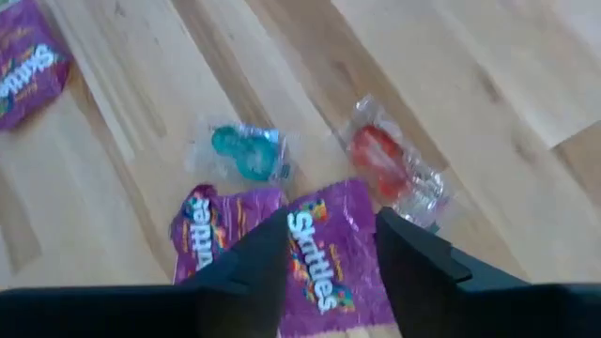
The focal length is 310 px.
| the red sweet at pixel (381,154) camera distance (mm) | 176 |
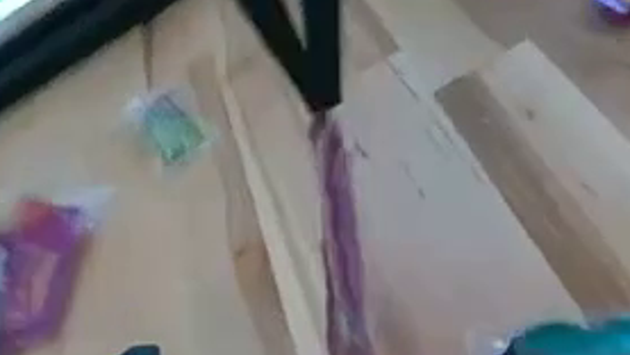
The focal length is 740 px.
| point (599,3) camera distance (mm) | 311 |
